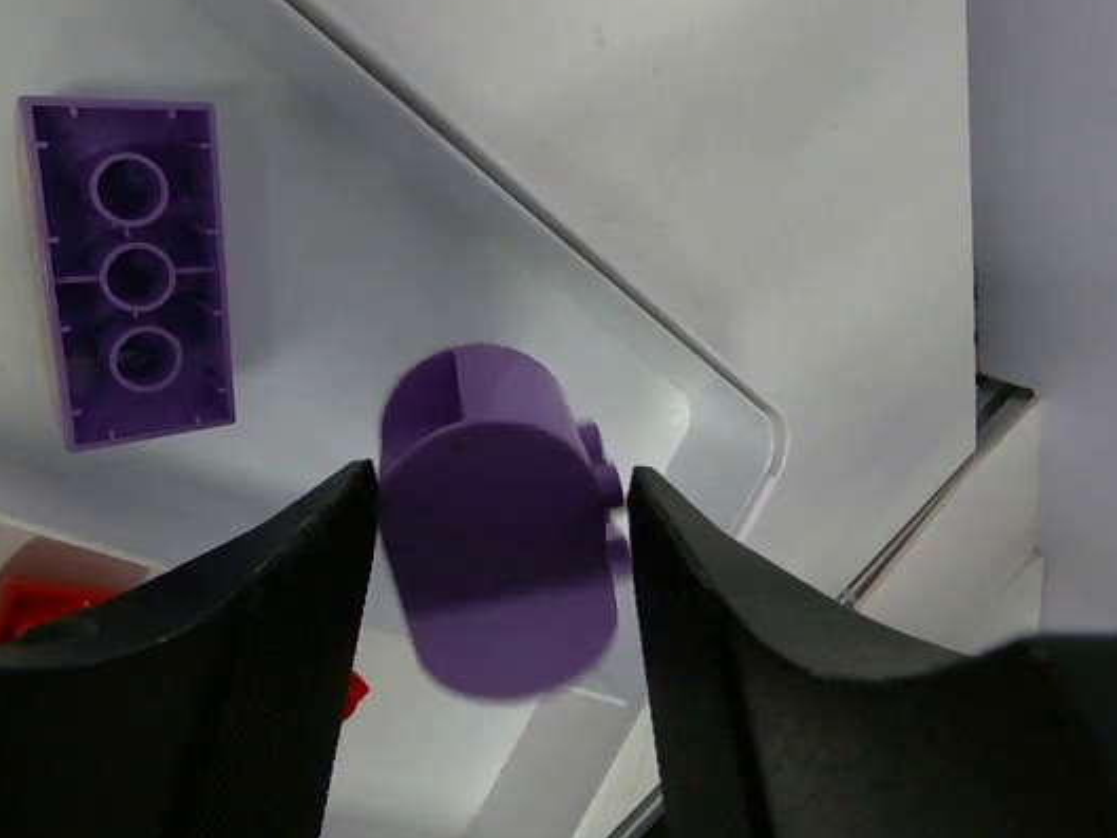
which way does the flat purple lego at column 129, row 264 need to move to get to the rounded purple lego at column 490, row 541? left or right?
right

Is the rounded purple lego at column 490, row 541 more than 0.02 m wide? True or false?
true

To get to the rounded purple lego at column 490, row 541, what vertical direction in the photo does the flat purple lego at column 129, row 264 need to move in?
down

